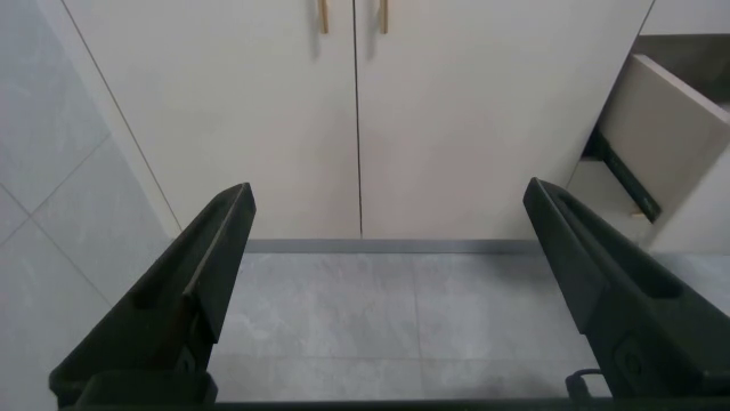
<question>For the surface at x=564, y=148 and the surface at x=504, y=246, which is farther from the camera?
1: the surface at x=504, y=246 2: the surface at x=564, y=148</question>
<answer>1</answer>
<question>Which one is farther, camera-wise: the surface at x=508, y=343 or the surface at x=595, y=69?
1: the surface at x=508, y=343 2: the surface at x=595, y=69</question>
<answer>1</answer>
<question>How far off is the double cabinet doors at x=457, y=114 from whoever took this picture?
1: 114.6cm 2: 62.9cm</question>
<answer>2</answer>
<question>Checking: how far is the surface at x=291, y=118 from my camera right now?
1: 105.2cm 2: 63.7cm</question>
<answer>2</answer>
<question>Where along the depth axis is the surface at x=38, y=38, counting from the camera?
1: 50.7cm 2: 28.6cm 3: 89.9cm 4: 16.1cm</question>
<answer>1</answer>
